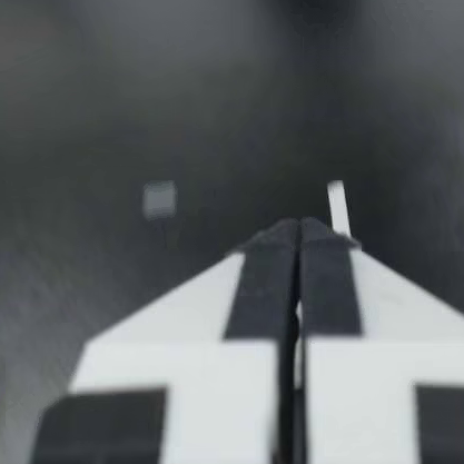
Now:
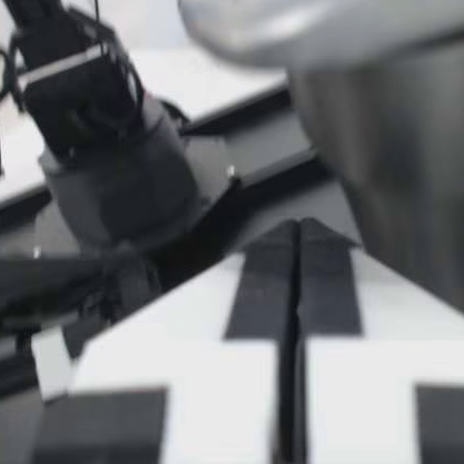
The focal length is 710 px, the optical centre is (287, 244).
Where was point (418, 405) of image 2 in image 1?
on the gripper
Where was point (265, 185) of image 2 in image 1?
out of view
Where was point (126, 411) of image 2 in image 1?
on the gripper
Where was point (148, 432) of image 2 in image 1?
on the gripper
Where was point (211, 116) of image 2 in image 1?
out of view
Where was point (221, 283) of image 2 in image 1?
on the gripper
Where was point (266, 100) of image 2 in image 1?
out of view
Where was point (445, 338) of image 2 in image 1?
on the gripper
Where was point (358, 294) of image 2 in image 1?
on the gripper
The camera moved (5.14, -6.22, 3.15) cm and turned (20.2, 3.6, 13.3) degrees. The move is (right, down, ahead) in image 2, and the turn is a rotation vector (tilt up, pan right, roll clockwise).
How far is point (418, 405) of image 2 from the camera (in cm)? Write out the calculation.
In image 1: it moves with the camera, so can't triangulate
Depth by eye ≈ 6.3 cm
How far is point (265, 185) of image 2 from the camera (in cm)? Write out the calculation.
In image 1: out of view, so can't triangulate
Depth by eye ≈ 65.3 cm
